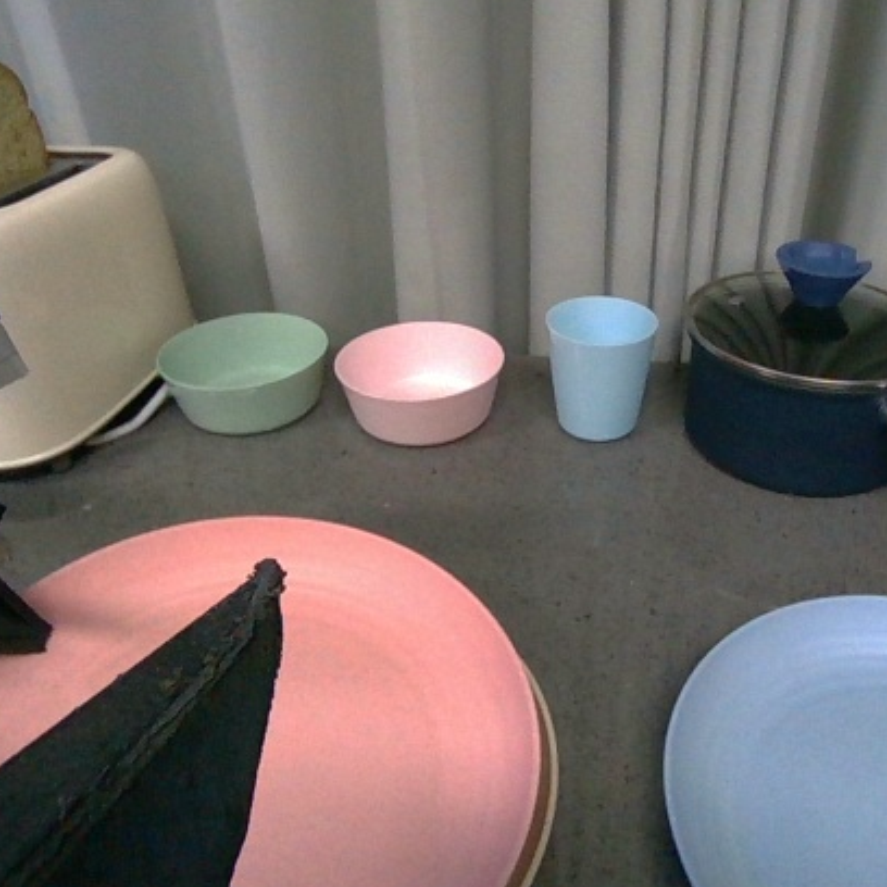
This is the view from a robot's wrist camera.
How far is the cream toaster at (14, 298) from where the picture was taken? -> 49.7 centimeters.
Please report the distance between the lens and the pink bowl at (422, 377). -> 64.6 centimeters.
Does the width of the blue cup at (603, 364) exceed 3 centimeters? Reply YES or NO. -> YES.
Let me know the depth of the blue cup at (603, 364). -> 55.9 centimeters.
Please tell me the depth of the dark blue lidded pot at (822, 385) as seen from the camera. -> 50.0 centimeters.
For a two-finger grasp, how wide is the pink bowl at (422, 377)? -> 10.8 centimeters.
